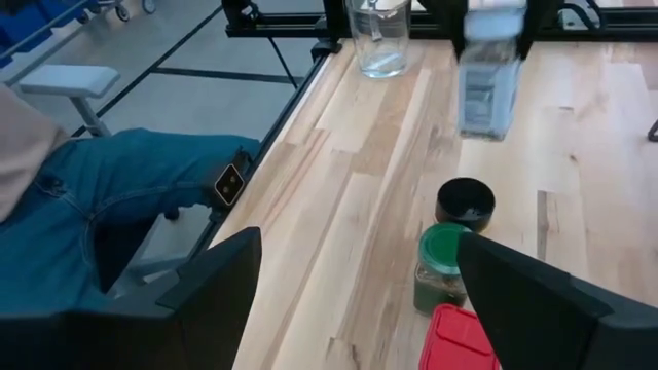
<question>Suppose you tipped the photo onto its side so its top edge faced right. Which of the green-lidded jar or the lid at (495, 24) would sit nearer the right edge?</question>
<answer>The lid</answer>
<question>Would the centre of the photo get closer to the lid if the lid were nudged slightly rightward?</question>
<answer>No</answer>
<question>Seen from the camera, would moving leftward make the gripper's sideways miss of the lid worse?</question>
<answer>Yes</answer>
